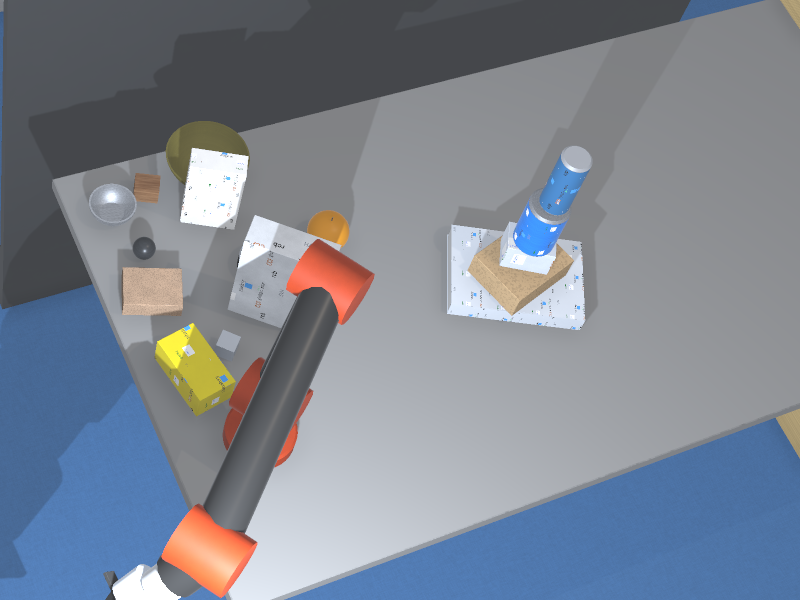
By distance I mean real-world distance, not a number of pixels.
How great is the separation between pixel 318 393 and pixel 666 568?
1.220m

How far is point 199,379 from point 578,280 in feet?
2.378

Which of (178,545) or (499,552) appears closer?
(178,545)

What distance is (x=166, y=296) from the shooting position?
9.233ft

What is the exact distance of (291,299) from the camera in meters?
2.786

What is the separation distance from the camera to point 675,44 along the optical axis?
3.399 m

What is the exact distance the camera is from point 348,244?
298.6 cm

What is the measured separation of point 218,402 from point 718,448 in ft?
5.050

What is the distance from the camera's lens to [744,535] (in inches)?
149.00

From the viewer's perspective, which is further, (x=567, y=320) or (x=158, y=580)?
(x=567, y=320)

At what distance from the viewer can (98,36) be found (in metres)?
3.005

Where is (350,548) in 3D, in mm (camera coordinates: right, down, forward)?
(-79, 398, 2690)

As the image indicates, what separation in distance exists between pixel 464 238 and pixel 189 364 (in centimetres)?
57.4

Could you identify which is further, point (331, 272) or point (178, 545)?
point (331, 272)

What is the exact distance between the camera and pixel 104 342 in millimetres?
3695

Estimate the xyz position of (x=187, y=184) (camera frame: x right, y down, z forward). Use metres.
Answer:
(-0.359, -0.195, 2.837)

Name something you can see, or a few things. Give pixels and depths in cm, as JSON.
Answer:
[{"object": "bowl", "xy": [112, 204], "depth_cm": 292.1}, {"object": "can", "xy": [538, 228], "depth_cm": 280.4}]

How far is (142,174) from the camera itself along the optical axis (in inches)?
115.00
